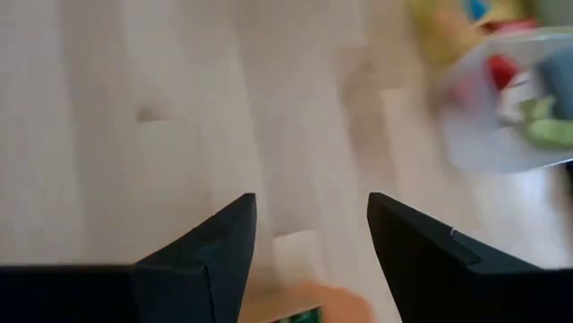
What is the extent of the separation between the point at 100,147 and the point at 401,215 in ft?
0.76

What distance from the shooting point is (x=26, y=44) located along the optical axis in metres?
0.22

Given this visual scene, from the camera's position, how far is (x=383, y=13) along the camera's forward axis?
32.5cm

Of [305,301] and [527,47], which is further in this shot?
[527,47]

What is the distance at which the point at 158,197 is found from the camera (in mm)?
235

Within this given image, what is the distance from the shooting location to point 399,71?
1.048 feet

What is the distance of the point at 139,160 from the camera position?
0.771ft

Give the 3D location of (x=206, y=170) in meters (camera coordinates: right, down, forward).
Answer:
(-0.068, 0.006, 0.248)

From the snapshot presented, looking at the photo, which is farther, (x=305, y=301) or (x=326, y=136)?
(x=326, y=136)

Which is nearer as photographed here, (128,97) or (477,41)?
(128,97)

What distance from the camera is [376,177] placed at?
29.2cm

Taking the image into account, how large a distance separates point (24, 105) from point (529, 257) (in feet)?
1.69

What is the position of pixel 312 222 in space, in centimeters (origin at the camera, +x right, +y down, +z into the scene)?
(2.4, 5.4, 26.8)

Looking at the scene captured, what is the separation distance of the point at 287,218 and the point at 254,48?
6.32 inches

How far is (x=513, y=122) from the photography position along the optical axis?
13.67 inches

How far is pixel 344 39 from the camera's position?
30.5 cm

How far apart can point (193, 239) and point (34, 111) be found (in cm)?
23.3
